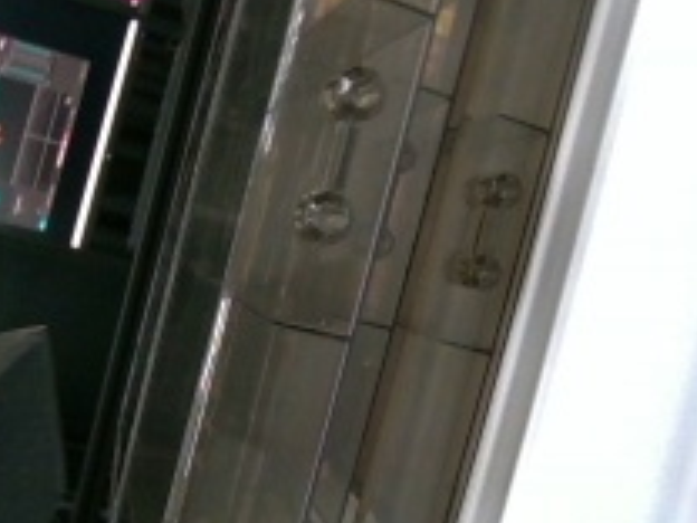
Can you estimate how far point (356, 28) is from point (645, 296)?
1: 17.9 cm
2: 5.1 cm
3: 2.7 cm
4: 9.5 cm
4
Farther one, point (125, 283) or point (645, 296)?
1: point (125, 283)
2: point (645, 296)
1
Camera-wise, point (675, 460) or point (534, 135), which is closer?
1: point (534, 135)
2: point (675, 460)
2
